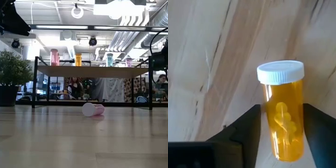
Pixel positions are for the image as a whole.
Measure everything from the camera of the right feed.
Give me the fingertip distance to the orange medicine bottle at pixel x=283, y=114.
Estimated at 1.9 cm.

